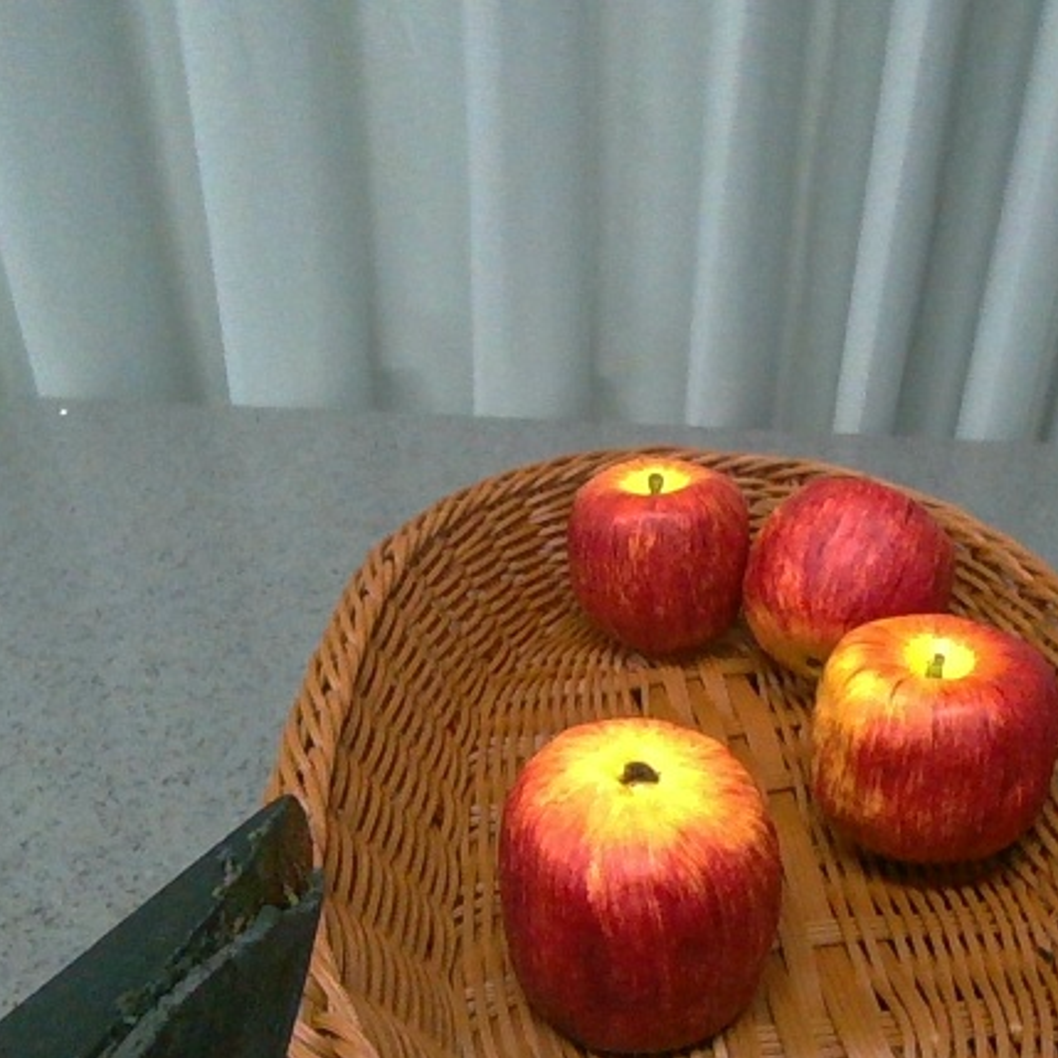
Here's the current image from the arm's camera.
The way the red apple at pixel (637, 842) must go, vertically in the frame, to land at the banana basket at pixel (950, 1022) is down.
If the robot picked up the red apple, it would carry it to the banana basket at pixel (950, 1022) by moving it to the right in the frame.
